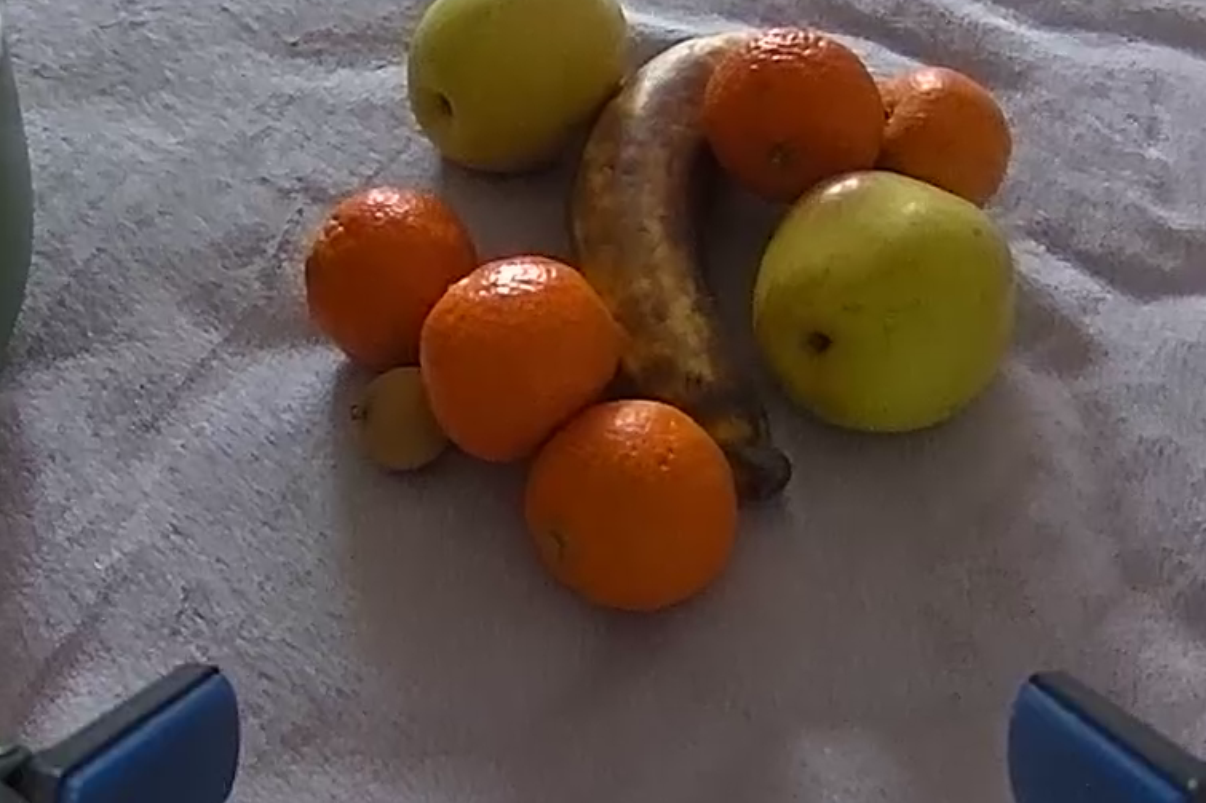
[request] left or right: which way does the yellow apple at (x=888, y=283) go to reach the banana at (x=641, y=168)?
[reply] left
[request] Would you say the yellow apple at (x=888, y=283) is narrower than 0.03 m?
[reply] no
